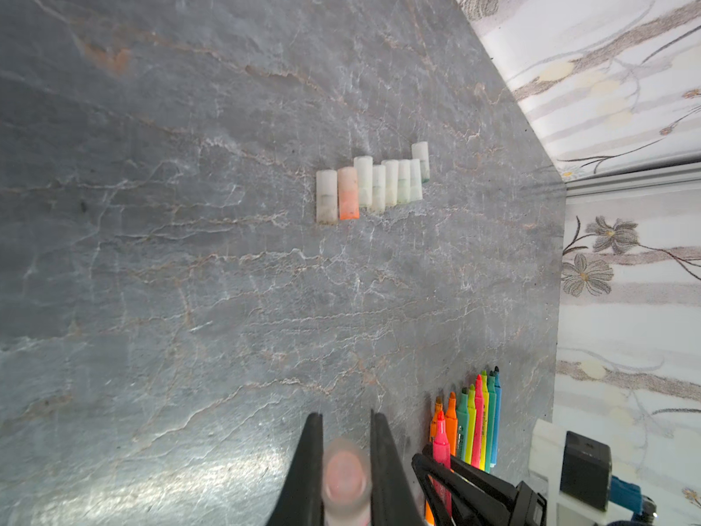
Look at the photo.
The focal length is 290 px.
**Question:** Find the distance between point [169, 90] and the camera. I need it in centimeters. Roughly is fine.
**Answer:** Roughly 15 centimeters

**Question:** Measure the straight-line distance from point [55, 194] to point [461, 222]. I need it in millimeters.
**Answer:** Roughly 353 millimeters

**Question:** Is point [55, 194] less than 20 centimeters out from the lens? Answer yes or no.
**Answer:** Yes

